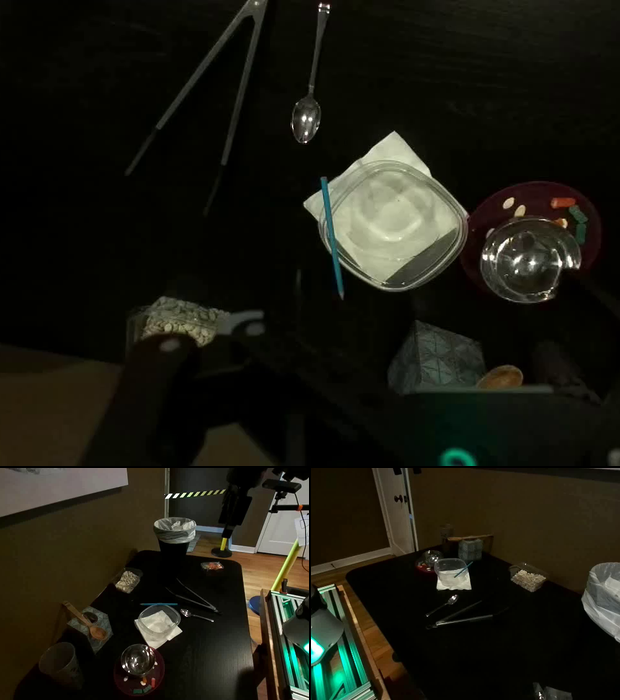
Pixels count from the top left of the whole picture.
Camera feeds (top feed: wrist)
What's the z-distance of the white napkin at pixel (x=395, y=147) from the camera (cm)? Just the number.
60.3
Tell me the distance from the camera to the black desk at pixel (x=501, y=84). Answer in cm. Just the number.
55.3
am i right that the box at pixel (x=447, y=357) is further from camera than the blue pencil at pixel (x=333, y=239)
Yep
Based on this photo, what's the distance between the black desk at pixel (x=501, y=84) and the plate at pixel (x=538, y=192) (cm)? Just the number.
15.0
